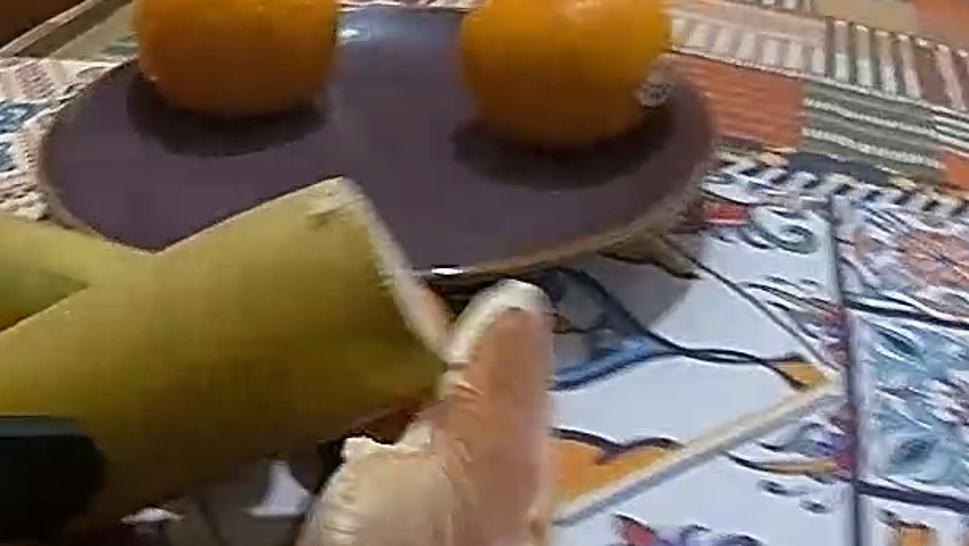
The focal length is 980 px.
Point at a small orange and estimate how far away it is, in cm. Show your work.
Location: (238, 19)
Edge pixels: (135, 26), (337, 26)
Apparent size = 337 - 135 = 202 px
Actual size: about 6.2 cm
Depth = focal length * actual size / apparent size = 980 * 6.2 / 202 = 30.1 cm
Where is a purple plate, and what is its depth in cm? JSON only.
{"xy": [134, 169], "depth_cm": 27.7}
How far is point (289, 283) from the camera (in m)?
0.133
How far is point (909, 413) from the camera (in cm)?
19.9
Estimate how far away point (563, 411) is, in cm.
20.6
